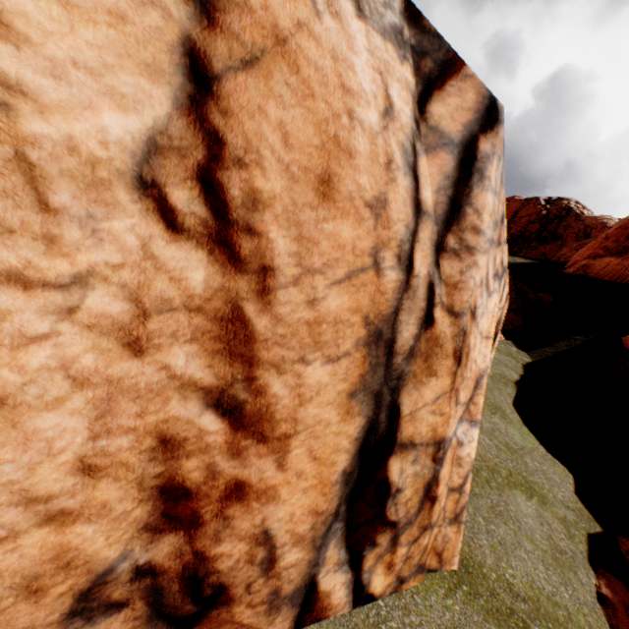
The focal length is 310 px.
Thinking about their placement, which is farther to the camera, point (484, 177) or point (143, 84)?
point (484, 177)

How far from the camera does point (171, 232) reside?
92.7 inches

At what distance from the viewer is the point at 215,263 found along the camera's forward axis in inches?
104

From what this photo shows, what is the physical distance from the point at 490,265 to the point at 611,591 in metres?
7.85

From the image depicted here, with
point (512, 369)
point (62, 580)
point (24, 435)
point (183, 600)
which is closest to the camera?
point (24, 435)

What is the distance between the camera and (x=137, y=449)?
2549mm

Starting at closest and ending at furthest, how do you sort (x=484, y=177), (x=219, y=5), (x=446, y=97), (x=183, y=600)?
(x=219, y=5) → (x=183, y=600) → (x=446, y=97) → (x=484, y=177)

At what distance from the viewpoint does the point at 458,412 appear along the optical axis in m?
5.14

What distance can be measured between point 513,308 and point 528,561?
18.9 metres

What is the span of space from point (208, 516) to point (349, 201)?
339cm

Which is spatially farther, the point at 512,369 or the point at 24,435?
the point at 512,369

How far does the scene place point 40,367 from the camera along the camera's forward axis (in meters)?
2.01

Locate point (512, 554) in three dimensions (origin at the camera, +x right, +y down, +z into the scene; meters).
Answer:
(4.05, 4.92, 6.43)

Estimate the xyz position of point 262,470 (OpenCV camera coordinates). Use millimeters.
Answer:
(-535, 1617, 3264)

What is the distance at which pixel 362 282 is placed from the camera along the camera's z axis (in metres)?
3.46

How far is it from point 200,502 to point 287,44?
162 inches

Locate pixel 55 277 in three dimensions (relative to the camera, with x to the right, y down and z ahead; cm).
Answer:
(-161, -23, 196)

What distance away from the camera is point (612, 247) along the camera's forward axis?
26.5 m

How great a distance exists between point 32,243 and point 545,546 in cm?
1034

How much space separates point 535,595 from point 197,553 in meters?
6.72

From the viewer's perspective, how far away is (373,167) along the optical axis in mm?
3326

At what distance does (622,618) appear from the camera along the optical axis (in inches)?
249

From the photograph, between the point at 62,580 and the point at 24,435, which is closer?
the point at 24,435
